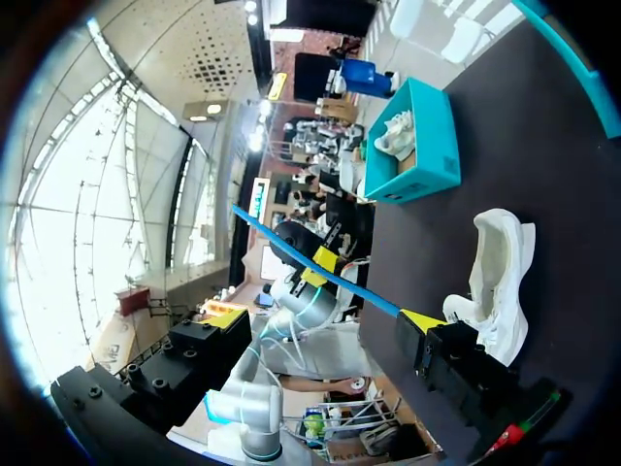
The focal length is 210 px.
Estimate how far from the lens the spot at pixel (230, 176) is.
A. 623 cm B. 1102 cm
Answer: A
Estimate how far from the lens the spot at pixel (210, 175) is.
A. 222 cm B. 585 cm C. 360 cm
Answer: B
Estimate how far from the lens the spot at pixel (408, 175) is.
A. 99 cm B. 66 cm C. 149 cm D. 44 cm
Answer: D
Estimate how far from the lens the spot at pixel (384, 287) is.
A. 133 cm B. 79 cm
Answer: B
Estimate how far from the lens the spot at pixel (237, 129) is.
A. 555 cm B. 1193 cm
Answer: A
